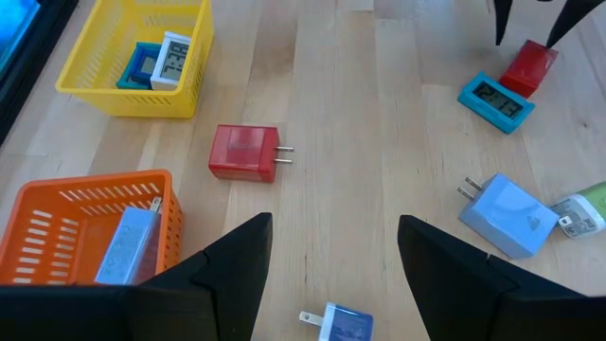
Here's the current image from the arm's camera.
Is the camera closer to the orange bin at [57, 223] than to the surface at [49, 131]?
Yep
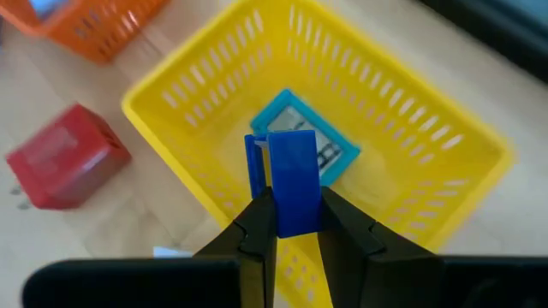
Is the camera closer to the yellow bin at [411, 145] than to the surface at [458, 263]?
Nope
